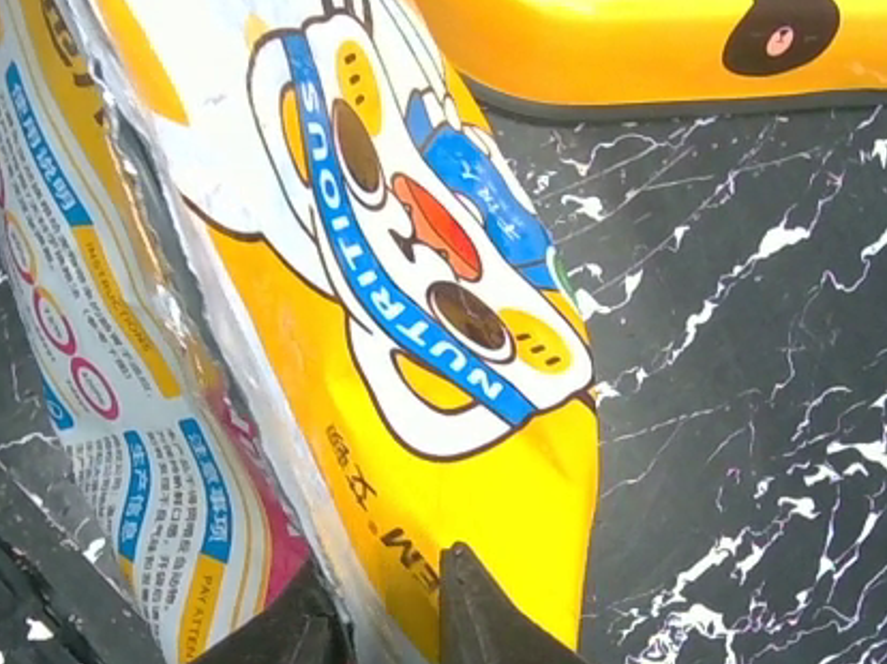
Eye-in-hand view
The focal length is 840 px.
Still short of the yellow double bowl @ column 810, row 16 after the jaws advance 140 millimetres straight ahead?
=> yes
Sideways adjustment for the yellow double bowl? No need to be exact. Say it as you would aloud.
=> one hundred eighty millimetres right
